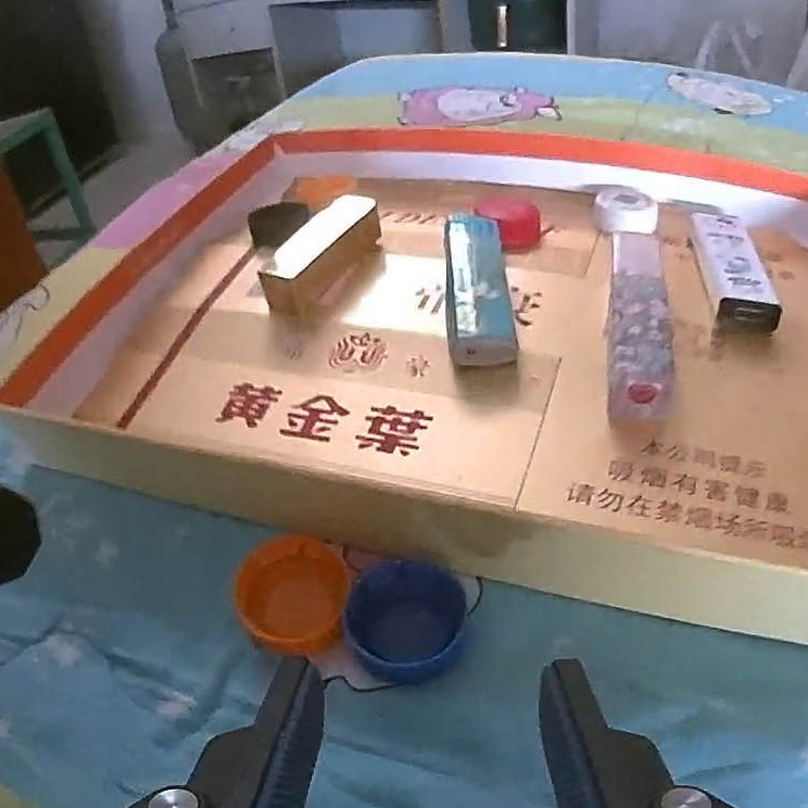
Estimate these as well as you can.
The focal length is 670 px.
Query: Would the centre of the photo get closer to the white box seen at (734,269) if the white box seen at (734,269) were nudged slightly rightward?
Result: no
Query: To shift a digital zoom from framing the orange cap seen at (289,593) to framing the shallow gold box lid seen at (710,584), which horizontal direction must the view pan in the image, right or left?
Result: right
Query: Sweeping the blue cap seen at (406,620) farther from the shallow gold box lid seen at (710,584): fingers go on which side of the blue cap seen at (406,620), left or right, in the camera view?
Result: right
